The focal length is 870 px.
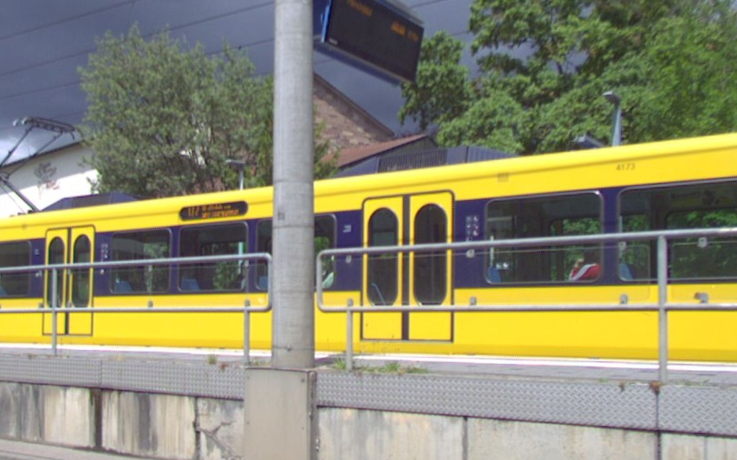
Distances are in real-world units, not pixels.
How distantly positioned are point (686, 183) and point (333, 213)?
4.82 meters

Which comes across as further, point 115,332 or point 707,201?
point 115,332

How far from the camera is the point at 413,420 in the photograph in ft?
19.9

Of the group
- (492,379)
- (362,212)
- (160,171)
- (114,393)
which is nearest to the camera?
(492,379)

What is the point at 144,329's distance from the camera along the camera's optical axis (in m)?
14.8

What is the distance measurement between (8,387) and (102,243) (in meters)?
7.53

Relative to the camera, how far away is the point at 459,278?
39.2 feet

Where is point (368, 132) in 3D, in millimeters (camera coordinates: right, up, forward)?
(-225, 6463, 60739)

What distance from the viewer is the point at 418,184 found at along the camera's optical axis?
12468 mm

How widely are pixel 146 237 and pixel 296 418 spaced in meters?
12.3

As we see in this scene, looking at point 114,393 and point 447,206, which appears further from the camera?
point 447,206

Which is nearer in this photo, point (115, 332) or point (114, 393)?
point (114, 393)

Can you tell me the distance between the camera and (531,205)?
13.9m

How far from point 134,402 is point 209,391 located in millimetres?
885

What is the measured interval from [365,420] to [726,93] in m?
15.6

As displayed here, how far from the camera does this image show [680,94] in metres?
18.8

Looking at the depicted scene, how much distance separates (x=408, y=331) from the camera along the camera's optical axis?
40.6 feet

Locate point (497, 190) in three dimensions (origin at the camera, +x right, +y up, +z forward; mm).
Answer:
(1652, 496, 11876)

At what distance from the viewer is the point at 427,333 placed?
12128 mm

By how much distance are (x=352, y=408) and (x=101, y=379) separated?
2683 millimetres

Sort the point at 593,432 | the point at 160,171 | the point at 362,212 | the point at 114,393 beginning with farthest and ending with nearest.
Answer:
the point at 160,171 > the point at 362,212 > the point at 114,393 > the point at 593,432

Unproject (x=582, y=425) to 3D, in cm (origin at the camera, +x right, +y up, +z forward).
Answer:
(130, -118, 551)

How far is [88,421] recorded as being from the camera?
770 cm
